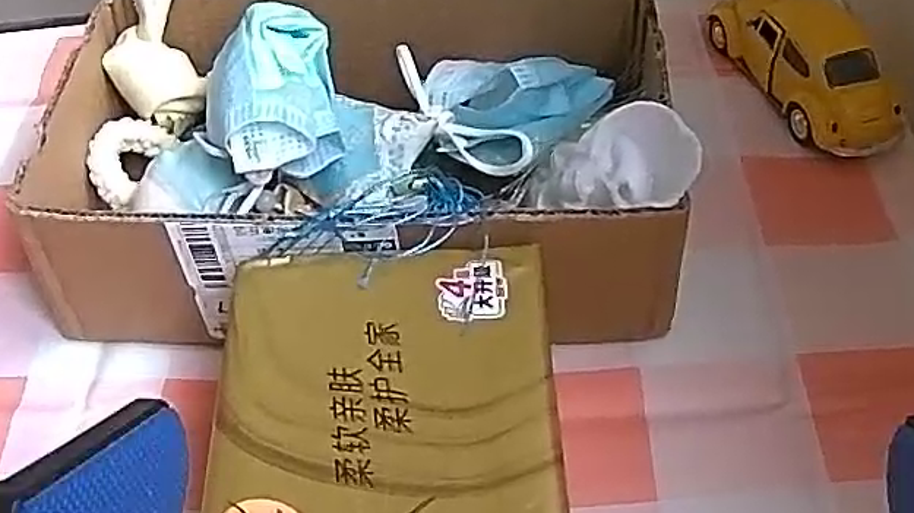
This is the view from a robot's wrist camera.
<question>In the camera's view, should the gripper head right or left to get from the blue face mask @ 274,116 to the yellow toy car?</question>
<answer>Right</answer>
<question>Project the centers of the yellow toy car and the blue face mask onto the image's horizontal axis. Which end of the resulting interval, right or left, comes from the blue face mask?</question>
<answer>Left</answer>
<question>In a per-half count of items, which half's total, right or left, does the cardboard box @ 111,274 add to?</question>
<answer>Left</answer>
